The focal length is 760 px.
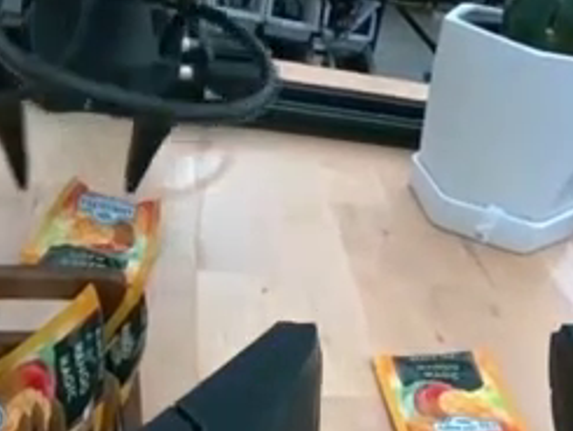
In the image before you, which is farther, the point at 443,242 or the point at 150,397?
the point at 443,242

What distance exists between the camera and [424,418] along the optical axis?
0.344 meters

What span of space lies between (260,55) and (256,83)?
1.7 centimetres

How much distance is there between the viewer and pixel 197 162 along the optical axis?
0.547 metres

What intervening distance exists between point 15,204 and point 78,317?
7.36 inches

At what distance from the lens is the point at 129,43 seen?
318mm

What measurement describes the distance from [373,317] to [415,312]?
28 millimetres

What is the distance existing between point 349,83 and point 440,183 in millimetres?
250

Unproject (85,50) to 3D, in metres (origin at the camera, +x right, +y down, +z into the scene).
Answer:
(-0.079, -0.066, 0.310)

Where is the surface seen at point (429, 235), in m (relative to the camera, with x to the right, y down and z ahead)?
(0.100, 0.014, 0.512)

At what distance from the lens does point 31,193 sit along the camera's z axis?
0.472 meters

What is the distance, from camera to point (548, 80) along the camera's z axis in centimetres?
45.1

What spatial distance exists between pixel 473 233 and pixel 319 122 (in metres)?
0.177

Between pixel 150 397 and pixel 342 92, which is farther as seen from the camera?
pixel 342 92

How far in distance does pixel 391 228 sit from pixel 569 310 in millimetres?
129

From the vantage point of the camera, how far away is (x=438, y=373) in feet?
1.236

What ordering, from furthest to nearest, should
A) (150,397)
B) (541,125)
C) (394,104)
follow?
(394,104) → (541,125) → (150,397)

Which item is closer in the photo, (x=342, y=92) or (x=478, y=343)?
(x=478, y=343)

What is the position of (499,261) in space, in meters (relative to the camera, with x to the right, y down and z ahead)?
(0.145, 0.031, 0.499)

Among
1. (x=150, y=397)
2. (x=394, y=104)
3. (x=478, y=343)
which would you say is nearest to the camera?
(x=150, y=397)

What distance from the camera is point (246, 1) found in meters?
2.190

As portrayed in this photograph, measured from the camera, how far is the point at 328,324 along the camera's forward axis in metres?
0.406

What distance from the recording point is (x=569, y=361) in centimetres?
9.2
